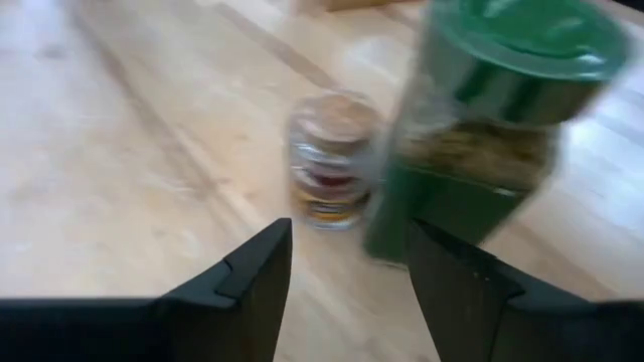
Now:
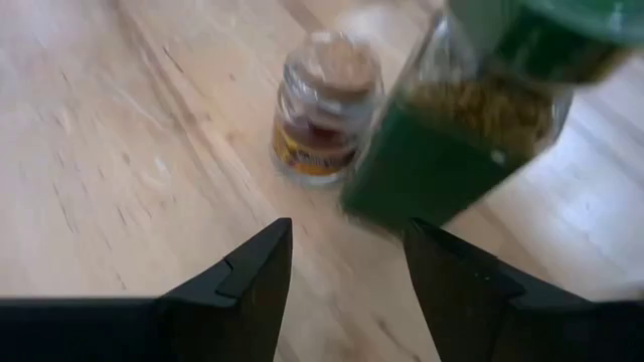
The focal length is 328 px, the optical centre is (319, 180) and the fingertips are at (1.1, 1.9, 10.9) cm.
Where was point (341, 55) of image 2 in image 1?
[336, 109]
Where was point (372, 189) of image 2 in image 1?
[387, 231]
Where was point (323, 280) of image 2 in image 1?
[358, 325]
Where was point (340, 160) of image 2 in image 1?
[352, 205]
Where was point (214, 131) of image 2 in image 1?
[235, 193]
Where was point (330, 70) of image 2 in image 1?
[327, 126]
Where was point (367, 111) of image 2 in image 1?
[370, 155]
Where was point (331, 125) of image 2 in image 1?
[337, 174]
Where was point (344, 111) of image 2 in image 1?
[347, 159]
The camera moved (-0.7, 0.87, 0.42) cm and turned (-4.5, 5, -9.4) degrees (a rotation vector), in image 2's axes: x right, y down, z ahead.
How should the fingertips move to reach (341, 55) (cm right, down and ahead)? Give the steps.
In image 1: (336, 109)
Lens distortion: small
Without the rotation = (336, 109) rotated by (4.5, -5, 9.4) degrees = (321, 83)
Parallax in y = 83 - 55 = 28 px
Pixels from centre = 83 - 180 = -97 px
Depth = (focal length × move down - pixels from centre × move ahead) / parallax = (328 × 0.87 - (-97) × 0.42) / 28 = (285.36 - (-40.74)) / 28 = 326.1 / 28 = 11.6 cm
Right of the camera = (x - centre x) × depth / focal length = (341 - 319) × 11.6 / 328 = 0.8 cm
Down from the camera = (y - centre y) × depth / focal length = (55 - 180) × 11.6 / 328 = -4.4 cm
Offset = (right, down, depth) - fingertips = (0.8, -4.4, 11.6) - (1.1, 1.9, 10.9) = (-0.3, -6.3, 0.7) cm
Between the fingers? no
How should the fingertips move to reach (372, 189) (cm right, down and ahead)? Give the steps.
In image 1: (387, 231)
Lens distortion: small
Without the rotation = (387, 231) rotated by (4.5, -5, 9.4) degrees = (350, 212)
Parallax in y = 212 - 189 = 23 px
Pixels from centre = 212 - 180 = 32 px
Depth = (focal length × move down - pixels from centre × move ahead) / parallax = (328 × 0.87 - 32 × 0.42) / 23 = (285.36 - 13.44) / 23 = 271.92 / 23 = 11.8 cm
Right of the camera = (x - centre x) × depth / focal length = (372 - 319) × 11.8 / 328 = 1.9 cm
Down from the camera = (y - centre y) × depth / focal length = (189 - 180) × 11.8 / 328 = 0.3 cm
Offset = (right, down, depth) - fingertips = (1.9, 0.3, 11.8) - (1.1, 1.9, 10.9) = (0.8, -1.6, 0.9) cm
Between the fingers? maybe
